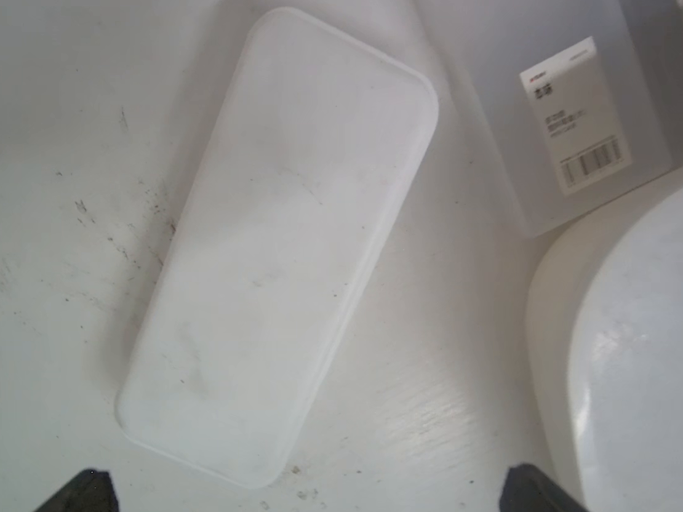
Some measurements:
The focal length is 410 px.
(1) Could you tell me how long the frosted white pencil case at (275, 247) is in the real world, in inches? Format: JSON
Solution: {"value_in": 7.9}
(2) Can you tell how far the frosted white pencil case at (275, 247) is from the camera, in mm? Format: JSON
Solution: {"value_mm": 187}
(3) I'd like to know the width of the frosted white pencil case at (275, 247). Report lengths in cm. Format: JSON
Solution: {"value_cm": 8.9}
